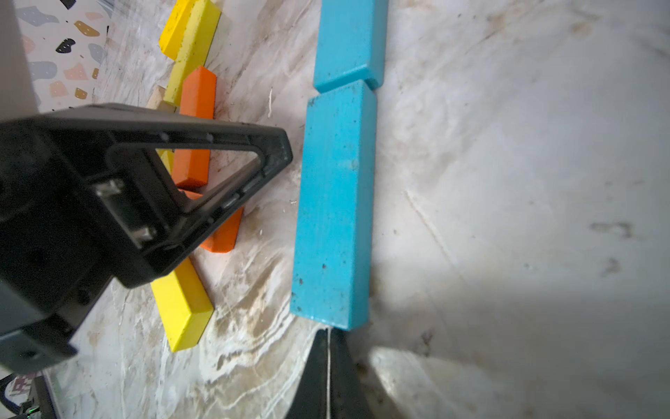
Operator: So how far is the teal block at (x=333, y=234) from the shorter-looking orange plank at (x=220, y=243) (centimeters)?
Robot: approximately 8 cm
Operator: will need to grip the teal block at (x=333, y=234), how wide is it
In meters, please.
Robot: approximately 0.03 m
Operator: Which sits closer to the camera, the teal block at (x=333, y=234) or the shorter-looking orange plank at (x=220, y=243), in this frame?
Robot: the teal block
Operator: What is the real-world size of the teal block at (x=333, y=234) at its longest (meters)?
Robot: approximately 0.09 m
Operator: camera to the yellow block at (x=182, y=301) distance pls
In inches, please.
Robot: approximately 6 in
